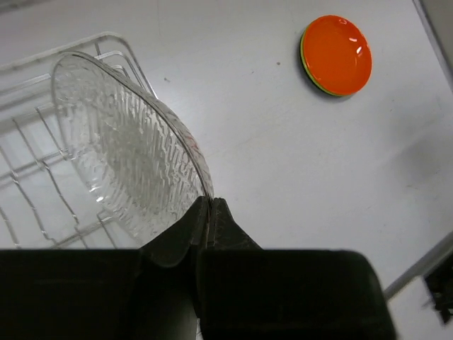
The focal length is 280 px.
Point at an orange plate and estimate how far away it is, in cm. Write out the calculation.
Position in the image: (335, 49)
Edges: (314, 20), (360, 89)
Apparent span = √((360 - 314)² + (89 - 20)²) = 83 px
True span ≈ 15.1 cm
Depth = focal length × true span / apparent span = 280 × 15.1 / 83 = 50.9 cm
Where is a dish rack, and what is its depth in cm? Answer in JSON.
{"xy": [65, 217], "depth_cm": 39.2}
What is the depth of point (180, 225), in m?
0.100
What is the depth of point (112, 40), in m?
0.428
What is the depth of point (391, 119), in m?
0.563
